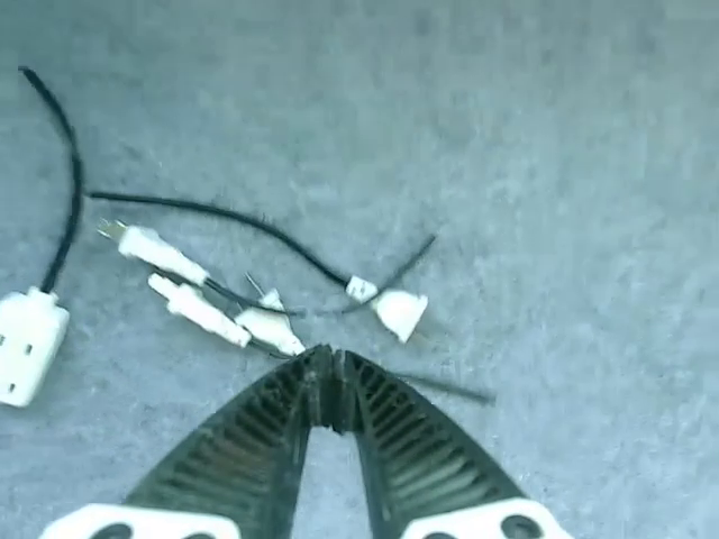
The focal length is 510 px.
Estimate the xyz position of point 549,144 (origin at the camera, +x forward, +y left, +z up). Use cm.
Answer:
(25.0, -8.7, 6.2)

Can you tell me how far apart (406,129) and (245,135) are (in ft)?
0.259

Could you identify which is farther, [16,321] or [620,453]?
[620,453]

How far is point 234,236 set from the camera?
25.4 centimetres

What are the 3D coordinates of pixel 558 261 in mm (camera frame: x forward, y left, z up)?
(257, -94, 5)

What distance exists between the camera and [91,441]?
0.876 ft

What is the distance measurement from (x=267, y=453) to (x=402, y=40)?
0.213 meters

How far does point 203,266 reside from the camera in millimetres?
255

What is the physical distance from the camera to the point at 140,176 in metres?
0.250

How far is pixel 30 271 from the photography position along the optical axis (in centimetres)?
25.5

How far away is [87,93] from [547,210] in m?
0.232

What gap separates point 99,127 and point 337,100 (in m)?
0.117

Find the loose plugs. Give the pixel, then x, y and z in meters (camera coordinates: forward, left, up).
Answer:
[202, 312], at (0.237, 0.080, -0.020)

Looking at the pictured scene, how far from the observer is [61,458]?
10.56 inches

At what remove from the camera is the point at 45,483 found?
0.887ft

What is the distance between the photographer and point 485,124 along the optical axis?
0.817 ft
